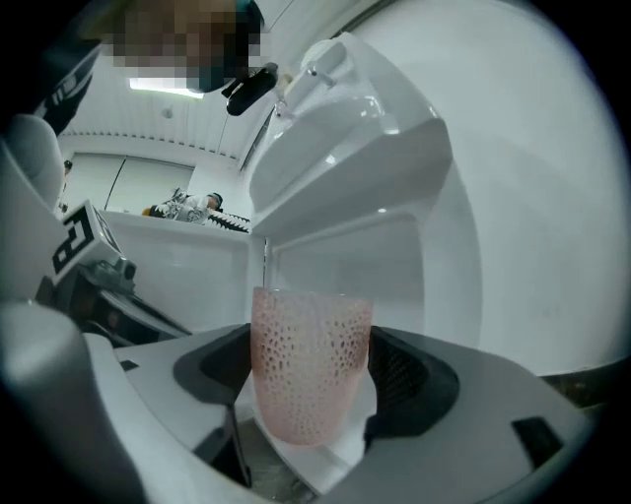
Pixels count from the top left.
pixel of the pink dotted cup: column 309, row 362
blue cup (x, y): No blue cup visible
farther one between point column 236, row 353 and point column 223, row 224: Point column 223, row 224
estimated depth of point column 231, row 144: 2.18 m
